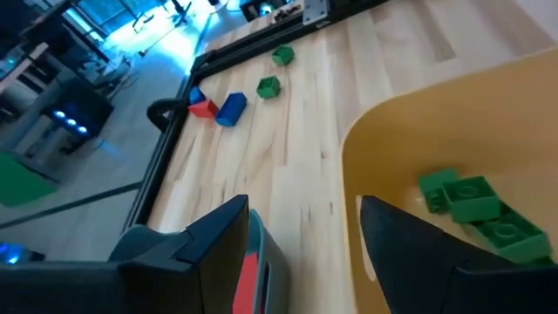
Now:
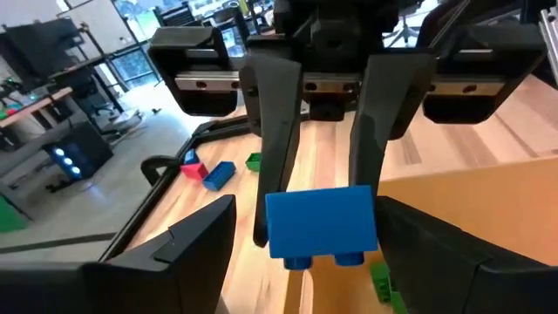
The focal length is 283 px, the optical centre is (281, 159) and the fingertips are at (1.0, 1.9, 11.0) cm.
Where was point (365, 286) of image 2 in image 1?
[412, 198]
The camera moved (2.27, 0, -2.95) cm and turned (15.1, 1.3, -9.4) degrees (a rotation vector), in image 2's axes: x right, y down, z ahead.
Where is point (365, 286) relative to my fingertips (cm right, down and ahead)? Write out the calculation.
Match in image 1: (412, 198)
Lens distortion: small
Without the rotation = (412, 198) rotated by (-15.1, -1.3, 9.4) degrees = (400, 300)
Shift in x = 400 - 365 = 35 px
Pixels from centre = 400 - 281 = 119 px
Depth = (focal length * move right - pixels from centre * move ahead) / shift = (283 * 2.27 - 119 * (-2.95)) / 35 = (642.41 - (-351.05)) / 35 = 993.46 / 35 = 28.4 cm
Right of the camera = (x - centre x) * depth / focal length = (365 - 281) * 28.4 / 283 = 8.4 cm
Down from the camera = (y - centre y) * depth / focal length = (286 - 159) * 28.4 / 283 = 12.7 cm
From the fingertips = (right, down, depth) - fingertips = (8.4, 12.7, 28.4) - (1.0, 1.9, 11.0) = (7.4, 10.8, 17.4) cm
Between the fingers? no
